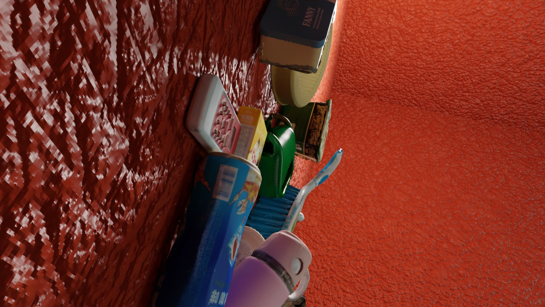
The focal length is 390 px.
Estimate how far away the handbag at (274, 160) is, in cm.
64.9
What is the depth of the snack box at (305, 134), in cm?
83.8
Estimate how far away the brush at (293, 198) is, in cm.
72.8
